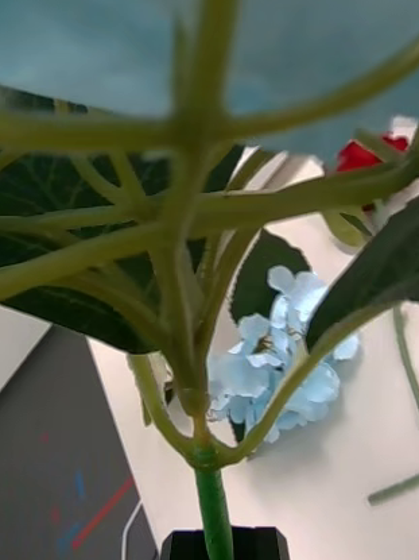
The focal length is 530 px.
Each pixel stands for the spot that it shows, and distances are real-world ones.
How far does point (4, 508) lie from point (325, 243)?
2248 millimetres

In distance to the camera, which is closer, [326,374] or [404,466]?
[404,466]

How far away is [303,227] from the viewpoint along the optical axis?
2.104ft

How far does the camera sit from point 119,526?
5.699ft

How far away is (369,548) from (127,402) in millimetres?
401

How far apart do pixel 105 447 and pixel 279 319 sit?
169.7cm

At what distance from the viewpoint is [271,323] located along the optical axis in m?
0.462

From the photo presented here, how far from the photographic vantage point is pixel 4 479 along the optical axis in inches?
95.22

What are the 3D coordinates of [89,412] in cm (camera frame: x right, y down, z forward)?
(-49.1, 54.2, 217.2)

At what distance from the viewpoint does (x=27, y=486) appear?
2260 millimetres

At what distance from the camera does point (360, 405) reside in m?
0.475

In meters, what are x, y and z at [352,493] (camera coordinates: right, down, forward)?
(0.120, 0.179, 0.442)

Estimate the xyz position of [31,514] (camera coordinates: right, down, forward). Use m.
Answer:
(-0.719, 0.949, 2.132)

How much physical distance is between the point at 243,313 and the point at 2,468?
2.405 meters

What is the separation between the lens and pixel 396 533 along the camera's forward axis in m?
0.402

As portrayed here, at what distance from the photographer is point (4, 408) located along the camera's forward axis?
9.076ft

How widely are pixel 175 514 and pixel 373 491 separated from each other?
0.237 meters

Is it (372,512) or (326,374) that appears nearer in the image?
(372,512)

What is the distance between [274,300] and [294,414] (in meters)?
0.109

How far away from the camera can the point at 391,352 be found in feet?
1.568
